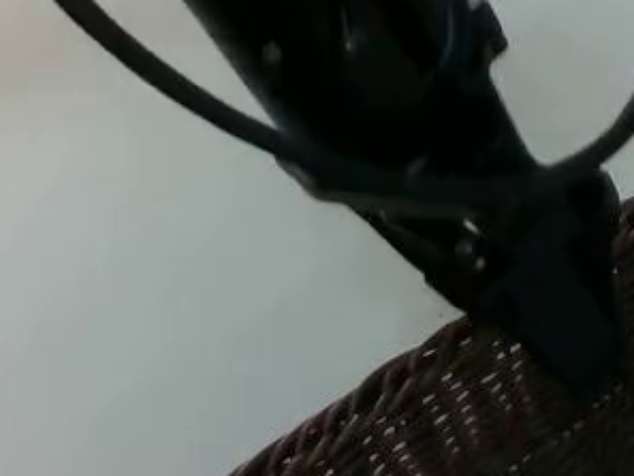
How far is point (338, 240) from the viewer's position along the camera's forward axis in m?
0.543

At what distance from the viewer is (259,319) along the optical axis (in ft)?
1.713

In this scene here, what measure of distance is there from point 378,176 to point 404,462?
0.456ft

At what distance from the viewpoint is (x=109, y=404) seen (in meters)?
0.504

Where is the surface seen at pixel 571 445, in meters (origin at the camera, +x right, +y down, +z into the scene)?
(0.094, 0.076, 0.471)

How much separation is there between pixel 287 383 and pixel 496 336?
0.102 metres

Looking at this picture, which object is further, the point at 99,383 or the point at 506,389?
the point at 99,383

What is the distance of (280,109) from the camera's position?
1.092ft

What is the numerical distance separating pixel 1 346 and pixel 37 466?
0.057 meters

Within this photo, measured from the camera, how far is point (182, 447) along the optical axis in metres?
0.491

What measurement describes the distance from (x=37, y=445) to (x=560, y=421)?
0.197 m

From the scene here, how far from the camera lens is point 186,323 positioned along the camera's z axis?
52.3 cm

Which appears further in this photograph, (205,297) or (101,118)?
(101,118)

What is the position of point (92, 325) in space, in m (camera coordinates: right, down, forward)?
(-0.089, 0.035, 0.525)

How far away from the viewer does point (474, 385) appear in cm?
44.0

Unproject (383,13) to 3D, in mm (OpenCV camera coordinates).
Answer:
(16, -54, 320)

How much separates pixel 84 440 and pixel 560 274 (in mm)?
217

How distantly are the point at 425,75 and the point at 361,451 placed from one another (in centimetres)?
14.9

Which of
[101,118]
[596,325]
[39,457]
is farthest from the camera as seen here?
[101,118]

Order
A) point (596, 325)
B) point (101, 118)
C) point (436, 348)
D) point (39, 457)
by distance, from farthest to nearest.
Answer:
point (101, 118) → point (39, 457) → point (436, 348) → point (596, 325)

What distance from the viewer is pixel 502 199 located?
33.4cm

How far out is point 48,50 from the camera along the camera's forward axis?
0.613 metres
